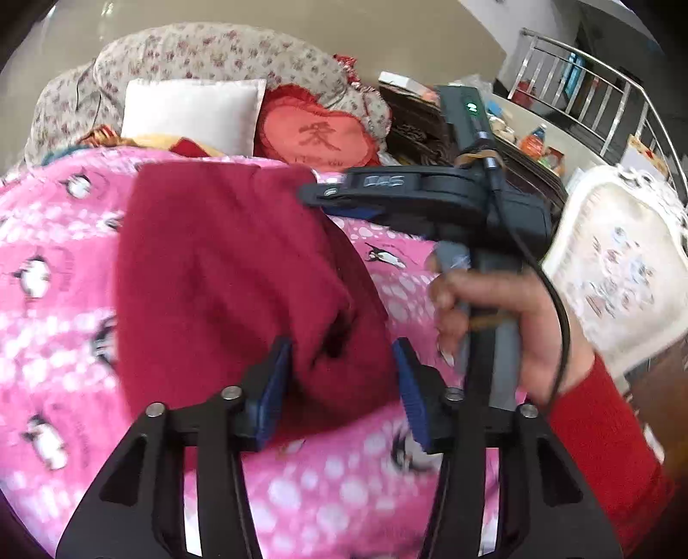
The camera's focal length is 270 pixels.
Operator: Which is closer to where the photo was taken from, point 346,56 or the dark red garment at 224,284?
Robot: The dark red garment at 224,284
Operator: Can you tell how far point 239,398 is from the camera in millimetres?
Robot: 72 mm
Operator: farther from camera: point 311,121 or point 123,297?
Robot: Point 311,121
